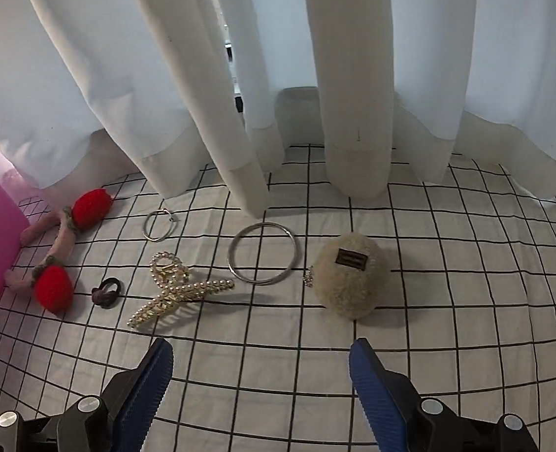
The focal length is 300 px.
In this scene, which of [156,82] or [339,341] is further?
[156,82]

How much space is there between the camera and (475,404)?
18.1 centimetres

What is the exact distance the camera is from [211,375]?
232 millimetres

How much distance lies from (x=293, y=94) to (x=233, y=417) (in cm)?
35.4

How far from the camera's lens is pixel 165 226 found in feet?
1.155

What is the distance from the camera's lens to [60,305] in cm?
27.9

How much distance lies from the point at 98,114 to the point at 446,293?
0.417 meters

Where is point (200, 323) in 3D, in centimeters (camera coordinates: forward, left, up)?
(26.5, 7.2, -8.9)

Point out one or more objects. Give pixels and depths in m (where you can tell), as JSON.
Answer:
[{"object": "large silver bangle", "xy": [263, 255]}, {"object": "beige fluffy pompom", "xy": [353, 275], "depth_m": 0.231}, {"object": "small silver ring", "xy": [160, 226]}, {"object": "dark hair tie", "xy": [107, 291]}]

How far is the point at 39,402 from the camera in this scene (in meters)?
0.219

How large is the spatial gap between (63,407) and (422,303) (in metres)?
0.380

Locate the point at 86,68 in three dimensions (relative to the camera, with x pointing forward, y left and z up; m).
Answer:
(0.239, 0.193, 0.176)

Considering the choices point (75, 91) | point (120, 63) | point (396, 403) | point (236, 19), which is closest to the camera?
point (396, 403)

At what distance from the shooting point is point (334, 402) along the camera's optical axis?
20.6 cm

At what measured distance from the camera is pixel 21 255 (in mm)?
377

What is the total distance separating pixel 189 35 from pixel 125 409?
0.230 metres

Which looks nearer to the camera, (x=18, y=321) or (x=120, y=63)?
(x=120, y=63)

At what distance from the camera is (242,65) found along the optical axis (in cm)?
26.8
